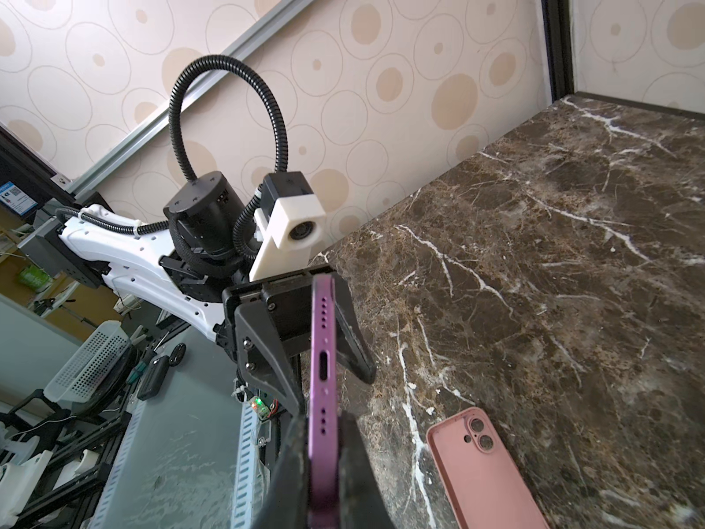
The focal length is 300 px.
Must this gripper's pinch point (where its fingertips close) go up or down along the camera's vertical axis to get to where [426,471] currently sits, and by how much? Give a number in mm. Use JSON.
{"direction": "down", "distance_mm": 170}

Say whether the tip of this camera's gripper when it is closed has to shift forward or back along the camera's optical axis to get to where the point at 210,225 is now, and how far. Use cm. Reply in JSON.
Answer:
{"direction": "forward", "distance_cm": 15.6}

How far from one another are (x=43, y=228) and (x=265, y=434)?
41.7 cm

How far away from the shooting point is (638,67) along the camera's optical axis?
1.808 feet

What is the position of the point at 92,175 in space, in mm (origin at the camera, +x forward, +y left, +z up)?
(557, 536, 172)

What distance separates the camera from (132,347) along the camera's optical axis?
4.071 feet

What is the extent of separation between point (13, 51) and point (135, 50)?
0.200m

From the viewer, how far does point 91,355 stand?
3.804 ft

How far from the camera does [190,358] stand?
720 mm

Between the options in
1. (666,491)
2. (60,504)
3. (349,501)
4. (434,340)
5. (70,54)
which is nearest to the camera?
(349,501)

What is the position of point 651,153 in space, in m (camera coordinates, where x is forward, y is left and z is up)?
(0.475, -0.432, 0.152)

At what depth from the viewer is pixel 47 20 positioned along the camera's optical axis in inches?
17.56

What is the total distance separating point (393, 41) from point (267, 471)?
0.743m

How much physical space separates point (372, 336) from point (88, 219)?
44.5 centimetres

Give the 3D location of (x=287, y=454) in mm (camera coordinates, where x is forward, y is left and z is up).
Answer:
(73, 17, -45)

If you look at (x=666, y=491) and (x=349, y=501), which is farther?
(x=666, y=491)

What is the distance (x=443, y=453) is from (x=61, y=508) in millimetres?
858

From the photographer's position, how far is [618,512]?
270 mm

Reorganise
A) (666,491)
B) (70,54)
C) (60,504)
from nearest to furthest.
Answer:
1. (666,491)
2. (70,54)
3. (60,504)

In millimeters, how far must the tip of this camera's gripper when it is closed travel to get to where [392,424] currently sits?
343

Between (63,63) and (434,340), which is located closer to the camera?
(434,340)

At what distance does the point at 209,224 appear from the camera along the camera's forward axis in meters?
0.249

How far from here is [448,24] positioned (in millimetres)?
596

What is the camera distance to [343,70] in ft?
1.945

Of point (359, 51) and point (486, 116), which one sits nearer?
point (359, 51)

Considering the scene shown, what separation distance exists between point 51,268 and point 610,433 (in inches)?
25.80

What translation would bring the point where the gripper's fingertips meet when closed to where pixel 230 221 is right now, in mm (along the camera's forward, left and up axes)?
(171, 104, 87)
